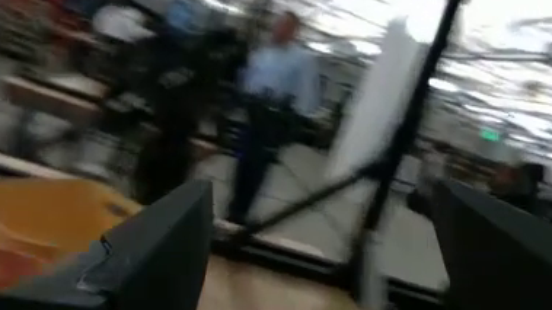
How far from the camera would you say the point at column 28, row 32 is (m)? ~4.63 metres
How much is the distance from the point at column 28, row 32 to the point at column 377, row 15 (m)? ~3.45 metres
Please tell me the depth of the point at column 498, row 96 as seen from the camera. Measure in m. ~4.50 metres
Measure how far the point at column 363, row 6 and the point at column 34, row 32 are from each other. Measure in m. ~3.25 metres
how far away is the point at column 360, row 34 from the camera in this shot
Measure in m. ~4.55 metres
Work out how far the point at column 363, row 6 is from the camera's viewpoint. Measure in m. ~4.51 metres
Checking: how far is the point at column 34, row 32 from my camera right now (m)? ~4.62 metres
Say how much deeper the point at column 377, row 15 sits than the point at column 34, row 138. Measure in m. ~2.49 metres
